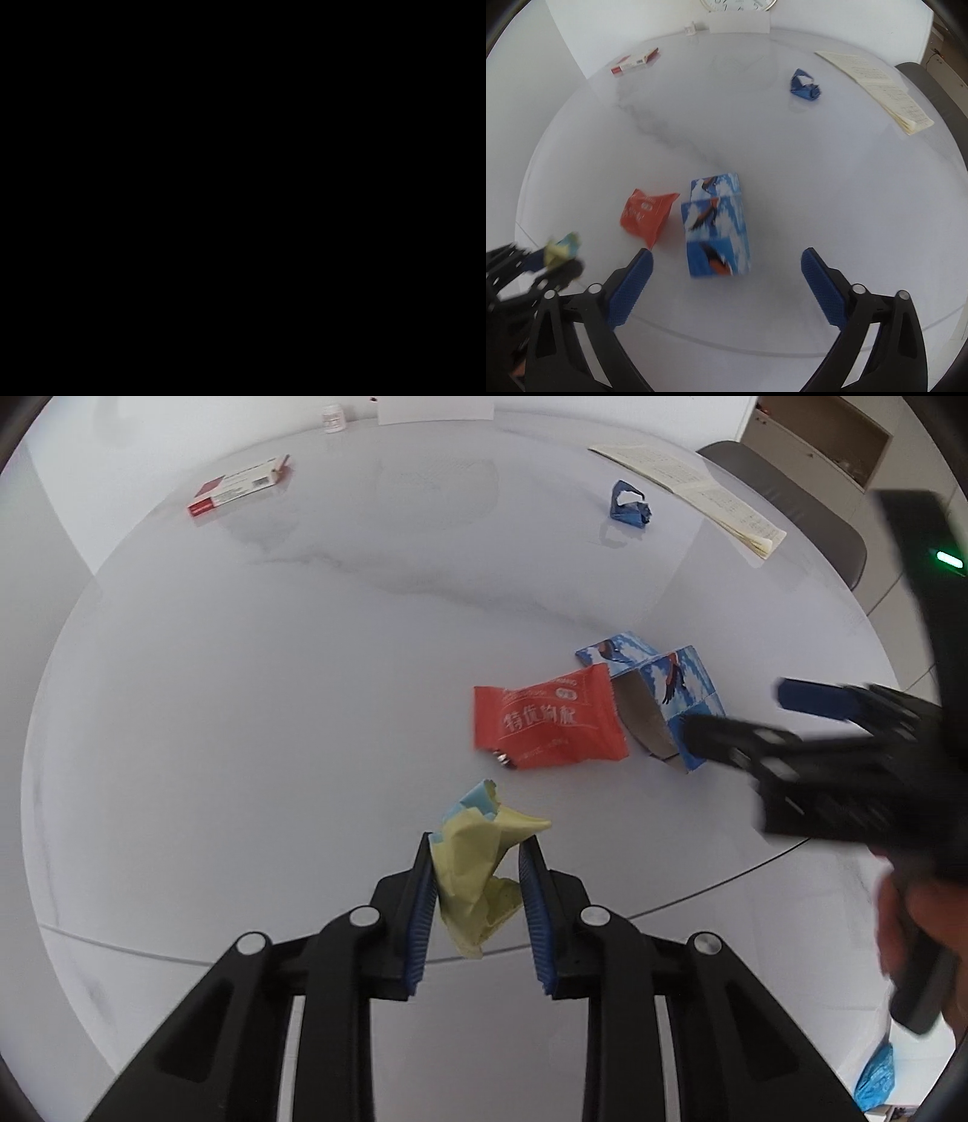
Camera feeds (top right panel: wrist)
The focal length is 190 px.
[INFO] direct distance the surface at [600, 304]–the surface at [650, 192] (inches): 6.1
[INFO] the surface at [781, 51] distance to camera (inches): 12.6
[INFO] the surface at [590, 212] vs the surface at [826, 237] nearer: surface at [826, 237]
[INFO] distance from the surface at [614, 84] to the surface at [826, 237] (inches): 21.5
[INFO] the surface at [650, 192] depth value (inches): 7.8
